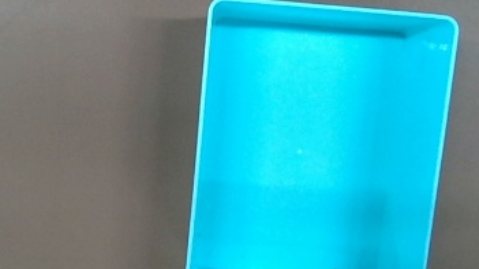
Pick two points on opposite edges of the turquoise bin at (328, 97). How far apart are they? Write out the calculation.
Actual span: about 25.9 cm
Edge pixels: (197, 154), (438, 175)
Span in the image = sqrt((438 - 197)^2 + (175 - 154)^2) = 242 px
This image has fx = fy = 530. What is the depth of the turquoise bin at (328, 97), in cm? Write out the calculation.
Depth = focal length * actual span / span in the image = 530 * 25.9 / 242 = 56.7 cm
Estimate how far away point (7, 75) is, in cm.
62.1
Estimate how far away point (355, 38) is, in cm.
60.8
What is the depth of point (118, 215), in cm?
63.4
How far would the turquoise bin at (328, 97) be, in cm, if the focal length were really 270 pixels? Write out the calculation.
Depth = focal length * actual span / span in the image = 270 * 25.9 / 242 = 28.9 cm
